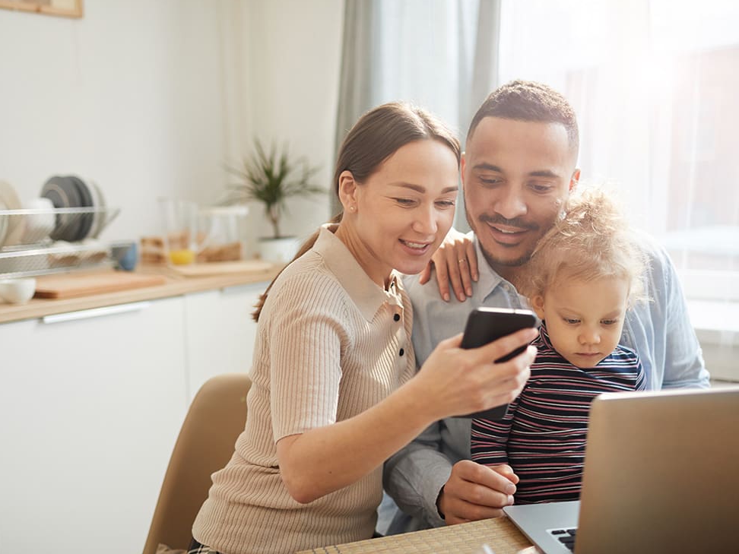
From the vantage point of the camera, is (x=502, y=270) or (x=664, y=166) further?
(x=664, y=166)

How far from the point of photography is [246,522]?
1.12 metres

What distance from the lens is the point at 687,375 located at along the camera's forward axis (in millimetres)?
1433

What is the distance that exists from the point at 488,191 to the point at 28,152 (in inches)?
71.7

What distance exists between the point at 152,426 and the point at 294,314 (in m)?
1.45

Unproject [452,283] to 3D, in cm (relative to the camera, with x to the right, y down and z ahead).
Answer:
(16, 1, 141)

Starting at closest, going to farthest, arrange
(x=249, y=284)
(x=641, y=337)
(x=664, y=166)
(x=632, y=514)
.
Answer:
(x=632, y=514), (x=641, y=337), (x=664, y=166), (x=249, y=284)

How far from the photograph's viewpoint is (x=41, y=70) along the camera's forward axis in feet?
8.22

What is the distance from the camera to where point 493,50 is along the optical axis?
220 cm

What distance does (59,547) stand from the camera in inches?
80.0

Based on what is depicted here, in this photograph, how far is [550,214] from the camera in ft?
4.45

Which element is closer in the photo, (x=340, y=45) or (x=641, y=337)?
(x=641, y=337)

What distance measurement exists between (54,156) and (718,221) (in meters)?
2.19

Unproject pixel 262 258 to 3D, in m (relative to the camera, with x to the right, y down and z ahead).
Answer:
(-0.42, -0.07, 2.78)

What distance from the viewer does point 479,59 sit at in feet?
7.30

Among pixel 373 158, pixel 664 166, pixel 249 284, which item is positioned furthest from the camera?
pixel 249 284

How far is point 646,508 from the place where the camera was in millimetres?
746

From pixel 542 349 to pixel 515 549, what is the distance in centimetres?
41

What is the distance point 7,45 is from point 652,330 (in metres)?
2.24

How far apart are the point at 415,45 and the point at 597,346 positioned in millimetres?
1582

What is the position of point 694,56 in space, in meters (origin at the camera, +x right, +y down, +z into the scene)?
(0.89, -0.60, 1.96)

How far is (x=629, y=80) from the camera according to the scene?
2027mm

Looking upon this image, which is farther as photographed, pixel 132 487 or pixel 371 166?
pixel 132 487
